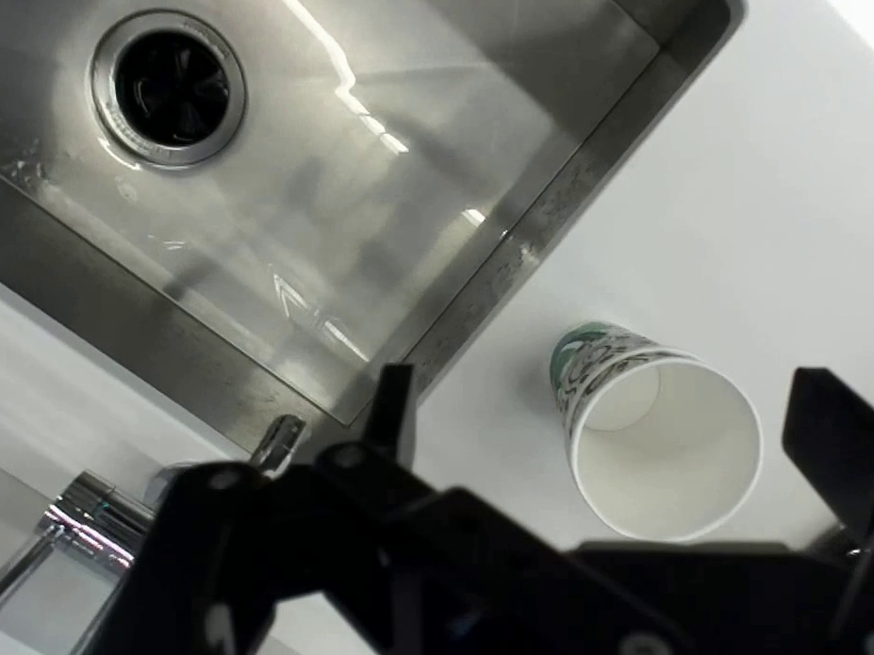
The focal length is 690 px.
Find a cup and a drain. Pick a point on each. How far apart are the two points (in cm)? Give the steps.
Cup: at (662, 422), depth ~ 40.4 cm
Drain: at (167, 78), depth ~ 54.4 cm
Gap in the image plane ~ 43.0 cm
Depth gap = 54.4 - 40.4 = 14.0 cm
Distance = sqrt(gap in the image plane**2 + depth gap**2) = sqrt(43.0**2 + 14.0**2) = 45.2 cm
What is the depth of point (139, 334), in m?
0.506
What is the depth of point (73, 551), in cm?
36.0
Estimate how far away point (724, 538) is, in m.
0.496
